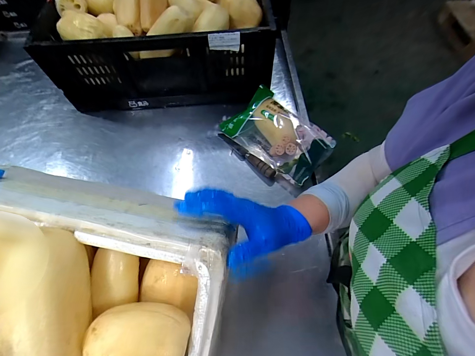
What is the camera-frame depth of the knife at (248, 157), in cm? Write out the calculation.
Edge pixels: (218, 133), (274, 177)
True size across the view ≈ 19.6 cm
Apparent size = √((274 − 218)² + (177 − 133)²) = 71 px
Focal length ≈ 250 px
Depth = focal length × true size ÷ apparent size = 250 × 19.6 ÷ 71 = 69.0 cm
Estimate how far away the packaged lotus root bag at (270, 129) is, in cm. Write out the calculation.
Edge pixels: (229, 118), (303, 184)
True size across the view ≈ 26.8 cm
Apparent size = √((303 − 229)² + (184 − 118)²) = 99 px
Depth = focal length × true size ÷ apparent size = 250 × 26.8 ÷ 99 = 67.7 cm
